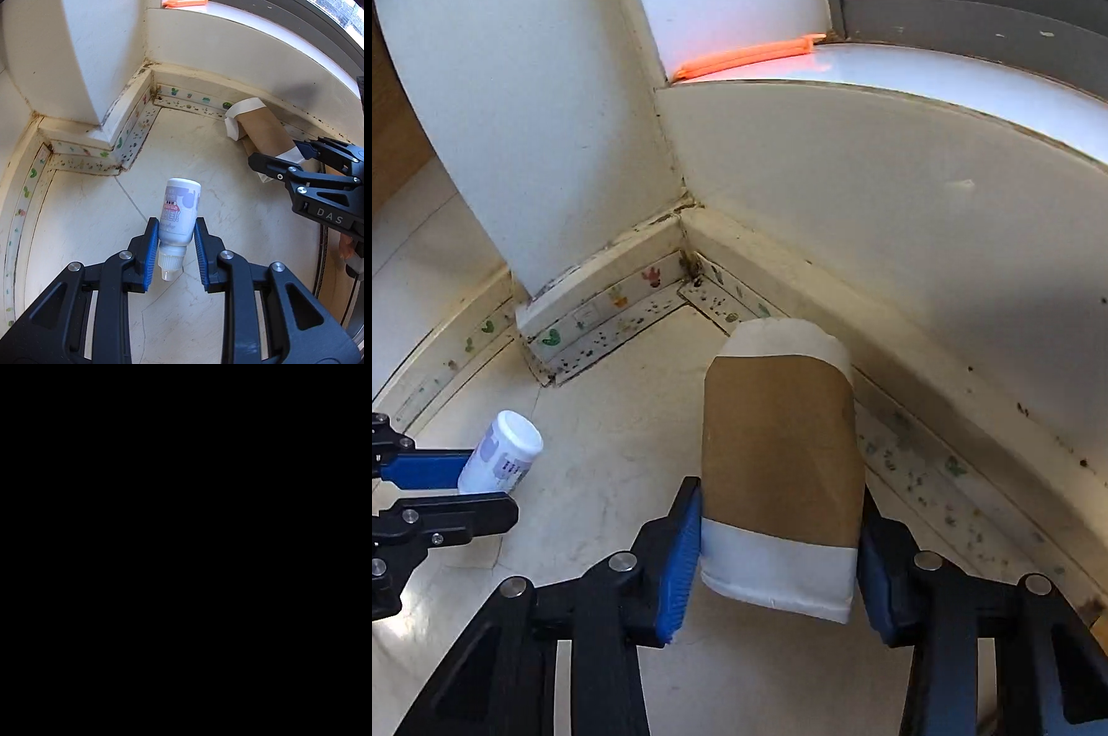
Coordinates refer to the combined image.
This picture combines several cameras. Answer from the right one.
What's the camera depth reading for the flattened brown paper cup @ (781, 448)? About 4.0 inches
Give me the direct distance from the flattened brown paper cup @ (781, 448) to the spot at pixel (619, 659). About 2.6 inches
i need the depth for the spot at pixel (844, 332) About 5.0 inches
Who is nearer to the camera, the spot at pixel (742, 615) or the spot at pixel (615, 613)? The spot at pixel (615, 613)
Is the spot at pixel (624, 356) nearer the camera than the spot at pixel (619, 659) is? No
